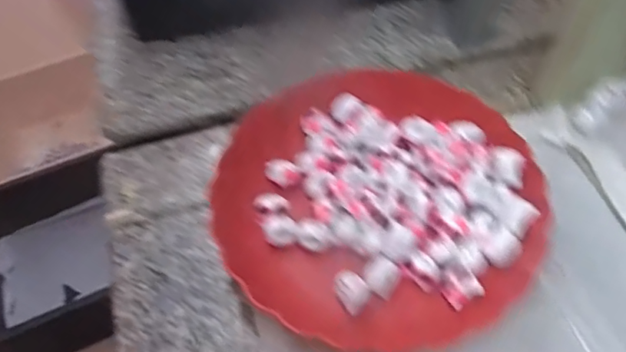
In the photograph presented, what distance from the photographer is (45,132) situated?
65.73 inches

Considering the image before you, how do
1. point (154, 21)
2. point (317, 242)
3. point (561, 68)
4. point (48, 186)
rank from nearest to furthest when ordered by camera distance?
point (317, 242), point (561, 68), point (154, 21), point (48, 186)

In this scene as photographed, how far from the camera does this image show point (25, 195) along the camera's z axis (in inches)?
51.24

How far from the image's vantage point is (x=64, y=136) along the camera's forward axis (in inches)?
67.08

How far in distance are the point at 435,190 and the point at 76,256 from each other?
1.180 meters

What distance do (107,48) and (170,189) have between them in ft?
0.647

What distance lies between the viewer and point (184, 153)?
49.9 centimetres

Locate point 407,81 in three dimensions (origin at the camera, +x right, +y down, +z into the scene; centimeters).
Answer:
(8.3, -8.4, 47.0)

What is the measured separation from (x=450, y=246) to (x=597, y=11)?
8.63 inches

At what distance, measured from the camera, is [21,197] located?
4.246ft

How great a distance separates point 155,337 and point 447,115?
29.4cm

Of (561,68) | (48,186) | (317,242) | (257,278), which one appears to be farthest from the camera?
(48,186)

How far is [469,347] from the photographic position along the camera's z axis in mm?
357

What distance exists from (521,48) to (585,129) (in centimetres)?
14.3

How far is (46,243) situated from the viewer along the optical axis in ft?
4.363

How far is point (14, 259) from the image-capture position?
1.280 meters

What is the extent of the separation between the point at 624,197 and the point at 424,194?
0.513ft

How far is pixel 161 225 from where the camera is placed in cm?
44.6

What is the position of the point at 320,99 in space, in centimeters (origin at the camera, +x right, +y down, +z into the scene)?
(0.7, -6.7, 47.0)

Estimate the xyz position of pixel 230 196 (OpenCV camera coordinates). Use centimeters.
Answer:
(-6.5, 1.6, 42.0)

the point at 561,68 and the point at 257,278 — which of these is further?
the point at 561,68

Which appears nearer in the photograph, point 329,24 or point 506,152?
point 506,152

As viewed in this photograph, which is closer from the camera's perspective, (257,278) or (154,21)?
(257,278)
